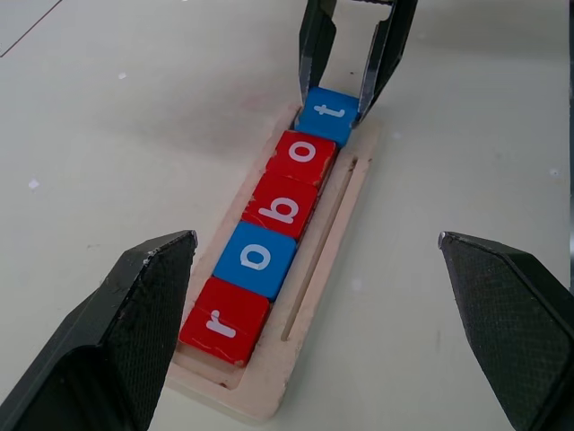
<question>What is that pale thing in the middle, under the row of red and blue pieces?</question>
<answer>a wooden tray</answer>
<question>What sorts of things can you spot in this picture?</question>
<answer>lettered blocks, wooden tray, gripper fingers, pale surface</answer>
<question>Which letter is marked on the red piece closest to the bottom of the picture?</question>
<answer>r</answer>
<question>Distance from the narrow groove near [322, 243] to the point at [193, 158]? Use metres. Digits only.</question>
<answer>0.095</answer>
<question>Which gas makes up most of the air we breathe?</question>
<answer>nitrogen</answer>
